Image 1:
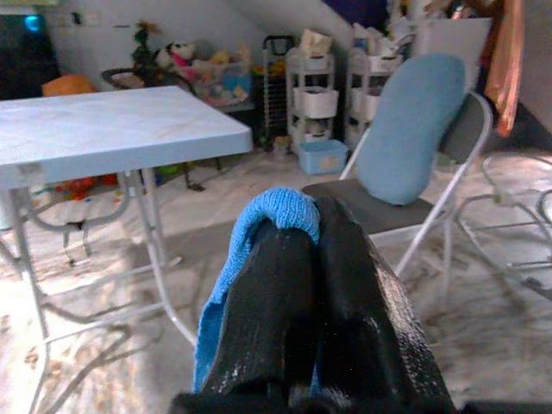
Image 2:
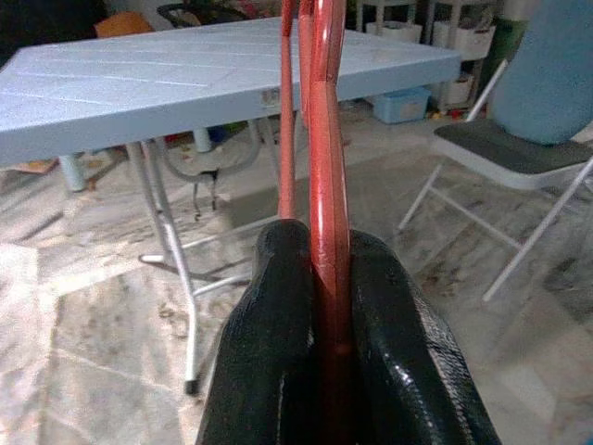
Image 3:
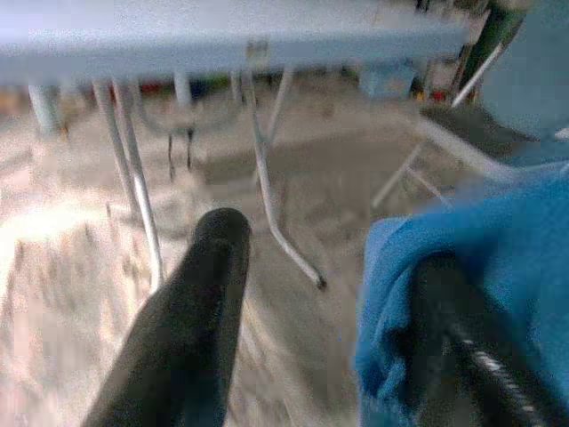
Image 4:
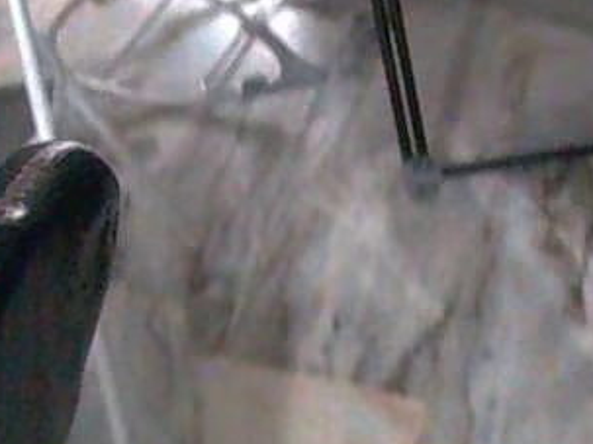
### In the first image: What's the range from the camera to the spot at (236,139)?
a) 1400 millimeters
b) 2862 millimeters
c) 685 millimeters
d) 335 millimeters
c) 685 millimeters

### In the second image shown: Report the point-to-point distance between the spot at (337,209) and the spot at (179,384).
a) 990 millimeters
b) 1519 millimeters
a) 990 millimeters

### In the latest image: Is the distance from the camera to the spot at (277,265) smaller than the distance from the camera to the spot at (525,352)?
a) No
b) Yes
a) No

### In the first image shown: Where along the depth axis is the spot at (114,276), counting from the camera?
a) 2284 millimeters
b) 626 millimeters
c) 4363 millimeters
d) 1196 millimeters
d) 1196 millimeters

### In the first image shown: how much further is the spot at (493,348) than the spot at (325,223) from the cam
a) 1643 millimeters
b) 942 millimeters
b) 942 millimeters

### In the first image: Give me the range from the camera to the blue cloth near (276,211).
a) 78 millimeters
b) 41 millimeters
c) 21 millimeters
a) 78 millimeters

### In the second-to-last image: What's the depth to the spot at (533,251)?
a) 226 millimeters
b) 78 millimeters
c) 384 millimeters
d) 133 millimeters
b) 78 millimeters

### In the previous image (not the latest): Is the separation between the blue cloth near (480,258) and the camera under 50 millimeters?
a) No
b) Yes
a) No

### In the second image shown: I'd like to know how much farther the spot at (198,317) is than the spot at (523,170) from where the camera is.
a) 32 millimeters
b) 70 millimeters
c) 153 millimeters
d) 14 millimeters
c) 153 millimeters

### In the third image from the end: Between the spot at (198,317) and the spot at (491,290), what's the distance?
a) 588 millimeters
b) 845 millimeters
b) 845 millimeters

